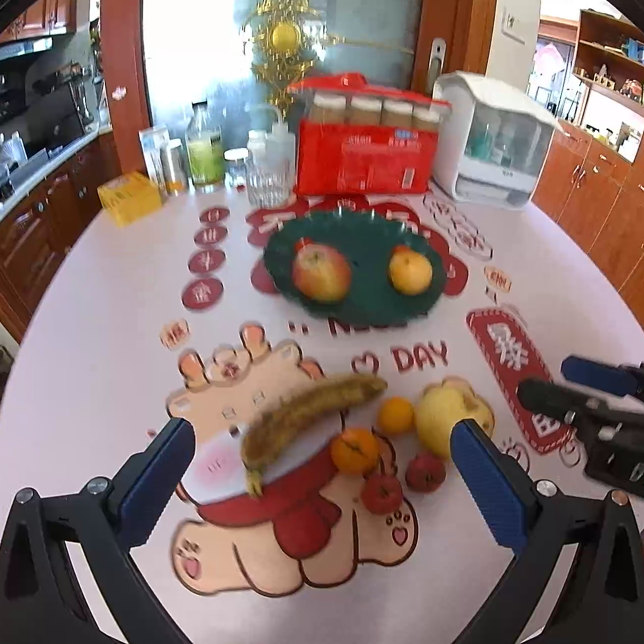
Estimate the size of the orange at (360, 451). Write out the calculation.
Actual size ≈ 3.8 cm
Edge pixels: (330, 451), (379, 451)
Apparent size = 379 − 330 = 49 px
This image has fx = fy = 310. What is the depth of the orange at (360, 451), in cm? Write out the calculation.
Depth = focal length × actual size / apparent size = 310 × 3.8 / 49 = 24.0 cm
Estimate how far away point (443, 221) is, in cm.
52.1
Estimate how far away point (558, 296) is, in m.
0.414
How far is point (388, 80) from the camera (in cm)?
51.7
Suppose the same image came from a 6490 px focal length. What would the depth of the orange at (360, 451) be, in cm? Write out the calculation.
Depth = focal length × actual size / apparent size = 6490 × 3.8 / 49 = 503.3 cm
